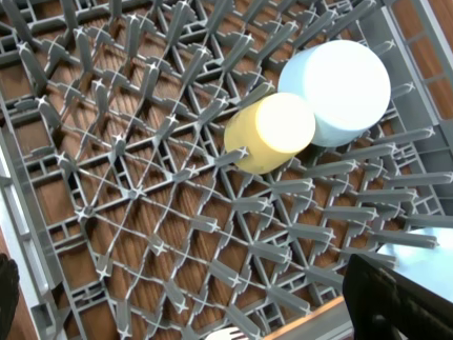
> Give the along-axis distance from the fingertip plane to the yellow cup at x=272, y=127. (in metres) Leave out the unit.
0.216
> How much left-right adjustment before the fingers are lined up with the yellow cup at x=272, y=127? (in metres)
0.082 right
